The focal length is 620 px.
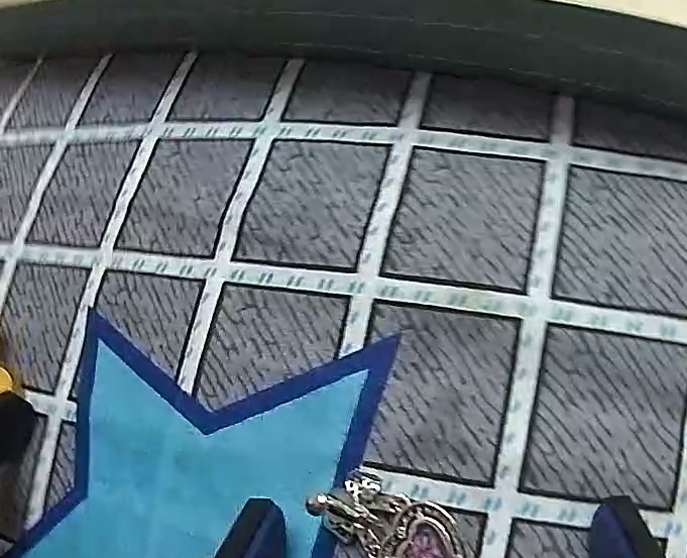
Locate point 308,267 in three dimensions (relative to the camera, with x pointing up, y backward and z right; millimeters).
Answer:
(3, -150, -9)

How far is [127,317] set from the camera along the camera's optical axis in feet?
0.518

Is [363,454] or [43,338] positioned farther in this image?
[43,338]

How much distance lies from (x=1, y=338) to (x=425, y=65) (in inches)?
5.74

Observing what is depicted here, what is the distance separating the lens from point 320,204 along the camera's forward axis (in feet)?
0.508

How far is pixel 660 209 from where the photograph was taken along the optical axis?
0.439 ft

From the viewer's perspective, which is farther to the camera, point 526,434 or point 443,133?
point 443,133

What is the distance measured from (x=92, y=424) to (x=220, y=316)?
4.5cm

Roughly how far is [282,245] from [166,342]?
3.8 centimetres

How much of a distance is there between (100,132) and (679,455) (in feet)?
0.618

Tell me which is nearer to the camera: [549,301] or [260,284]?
[549,301]

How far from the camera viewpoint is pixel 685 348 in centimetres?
12.0

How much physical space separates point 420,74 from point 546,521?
0.119m

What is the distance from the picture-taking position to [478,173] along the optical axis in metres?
0.149

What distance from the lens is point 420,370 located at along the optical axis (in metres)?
0.134

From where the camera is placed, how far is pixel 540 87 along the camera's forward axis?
0.503 feet

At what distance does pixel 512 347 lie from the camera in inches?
5.13

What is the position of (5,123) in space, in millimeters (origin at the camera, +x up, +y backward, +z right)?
(62, -207, -130)

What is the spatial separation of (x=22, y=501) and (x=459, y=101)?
160mm

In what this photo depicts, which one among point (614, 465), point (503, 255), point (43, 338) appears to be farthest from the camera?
point (43, 338)

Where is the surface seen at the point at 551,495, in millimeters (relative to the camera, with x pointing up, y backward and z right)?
(-44, -116, 42)

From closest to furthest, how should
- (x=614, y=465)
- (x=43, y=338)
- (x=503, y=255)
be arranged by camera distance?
(x=614, y=465), (x=503, y=255), (x=43, y=338)

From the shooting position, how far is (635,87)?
13.6 centimetres
